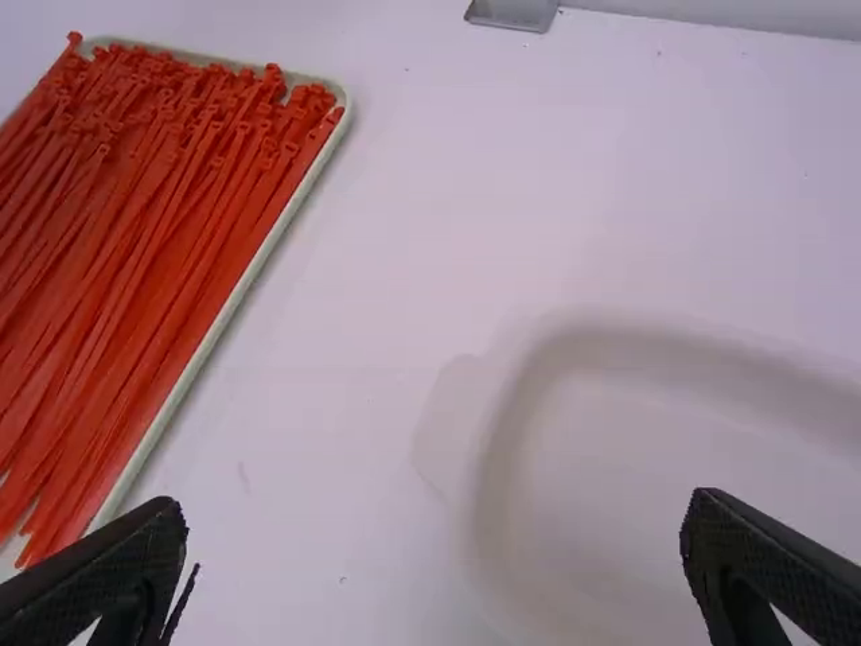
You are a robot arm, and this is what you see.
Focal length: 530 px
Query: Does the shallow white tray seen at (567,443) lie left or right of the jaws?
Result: right
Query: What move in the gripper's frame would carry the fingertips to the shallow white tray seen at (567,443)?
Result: 6.2 centimeters to the right / 8.3 centimeters down / 12.9 centimeters forward
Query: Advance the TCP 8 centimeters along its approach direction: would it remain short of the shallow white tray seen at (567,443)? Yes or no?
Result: yes
